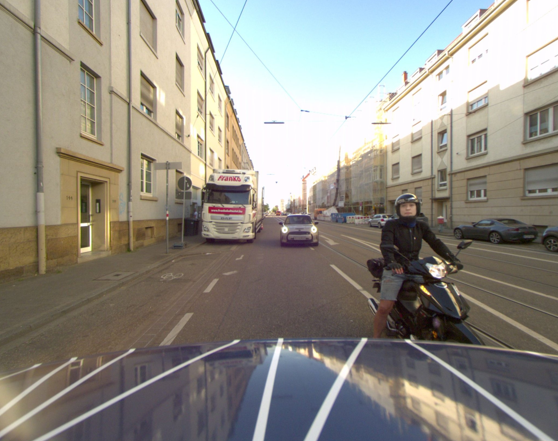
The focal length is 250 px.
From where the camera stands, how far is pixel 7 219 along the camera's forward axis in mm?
5004

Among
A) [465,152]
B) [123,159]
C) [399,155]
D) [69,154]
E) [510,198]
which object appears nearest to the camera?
[69,154]

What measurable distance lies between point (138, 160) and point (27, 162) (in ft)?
15.2

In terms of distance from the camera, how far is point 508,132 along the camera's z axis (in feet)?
49.3

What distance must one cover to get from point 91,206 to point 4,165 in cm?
304

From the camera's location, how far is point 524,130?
46.2 feet

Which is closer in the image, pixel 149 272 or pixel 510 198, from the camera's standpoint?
pixel 149 272

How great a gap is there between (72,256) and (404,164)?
94.8 ft

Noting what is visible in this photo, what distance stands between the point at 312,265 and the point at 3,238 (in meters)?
7.06

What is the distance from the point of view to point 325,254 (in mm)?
9447

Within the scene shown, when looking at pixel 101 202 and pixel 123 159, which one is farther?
pixel 123 159

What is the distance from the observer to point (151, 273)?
21.8ft

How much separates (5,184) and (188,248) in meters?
6.24

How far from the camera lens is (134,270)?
6.90 metres

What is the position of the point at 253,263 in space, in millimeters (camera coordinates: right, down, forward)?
(-826, 1408, 8077)

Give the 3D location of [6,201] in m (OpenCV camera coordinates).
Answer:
(-5.43, -0.39, 4.97)

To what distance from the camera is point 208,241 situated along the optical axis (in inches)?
488

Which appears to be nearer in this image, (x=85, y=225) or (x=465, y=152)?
(x=85, y=225)

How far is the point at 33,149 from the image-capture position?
540 cm

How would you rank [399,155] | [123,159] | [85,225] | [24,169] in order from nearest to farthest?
[24,169]
[85,225]
[123,159]
[399,155]

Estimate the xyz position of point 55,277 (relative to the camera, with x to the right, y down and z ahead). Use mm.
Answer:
(-5309, 1361, 5966)

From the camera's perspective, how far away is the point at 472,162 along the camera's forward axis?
58.3 ft

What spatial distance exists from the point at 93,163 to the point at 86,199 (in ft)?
3.92
